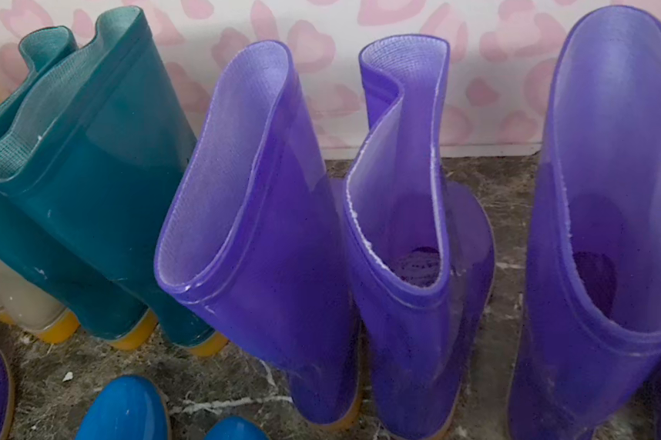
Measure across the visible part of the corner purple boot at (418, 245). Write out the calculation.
True span: about 26.1 cm
Edge pixels: (378, 40), (452, 412)
Apparent span = sqrt((452 - 378)^2 + (412 - 40)^2) = 379 px
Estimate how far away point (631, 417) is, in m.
0.396
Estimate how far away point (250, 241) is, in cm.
24.4
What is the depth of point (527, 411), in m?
0.334
